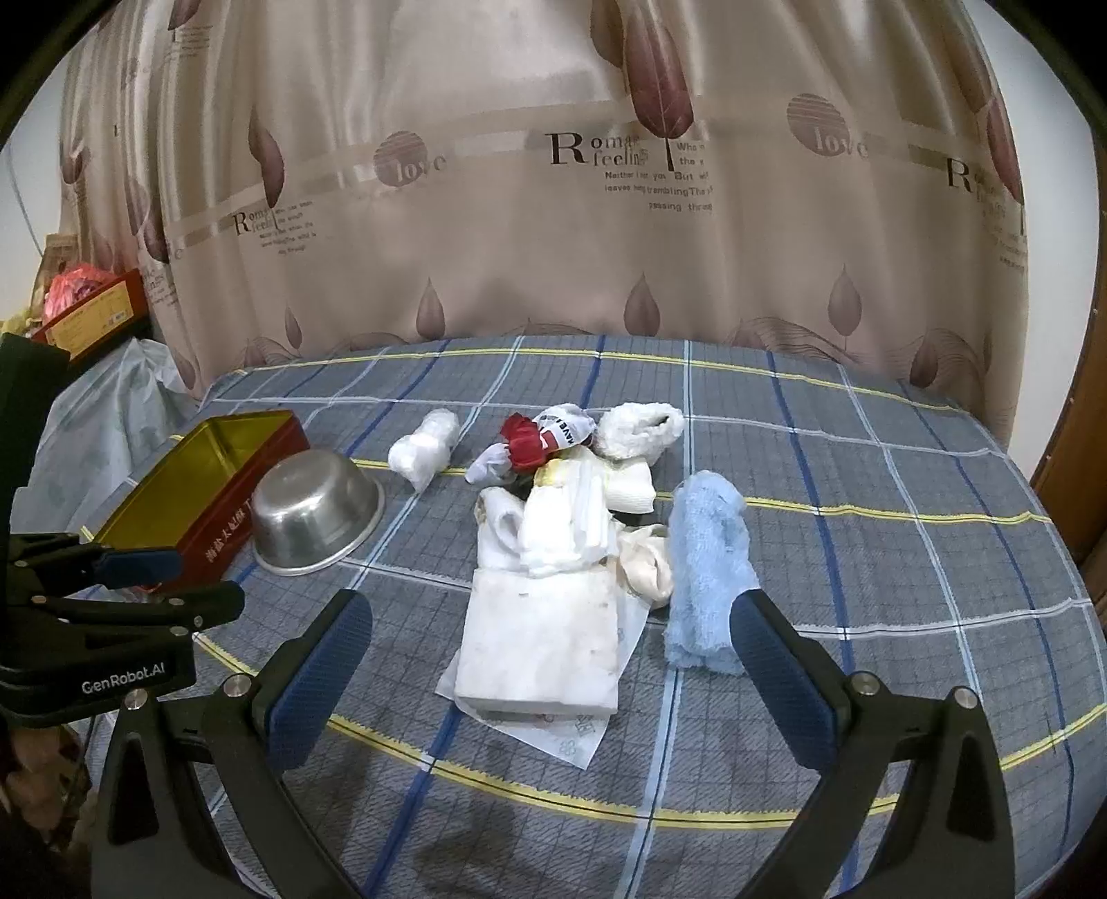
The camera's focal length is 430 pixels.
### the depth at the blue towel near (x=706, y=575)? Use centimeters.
Approx. 19.4 centimeters

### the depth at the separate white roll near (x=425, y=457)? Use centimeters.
Approx. 32.3 centimeters

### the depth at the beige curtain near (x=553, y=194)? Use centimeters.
Approx. 42.3 centimeters

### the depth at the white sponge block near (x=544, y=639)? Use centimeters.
Approx. 17.8 centimeters

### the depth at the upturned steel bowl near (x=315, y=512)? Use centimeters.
Approx. 27.3 centimeters

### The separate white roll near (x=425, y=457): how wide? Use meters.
Approx. 0.039 meters

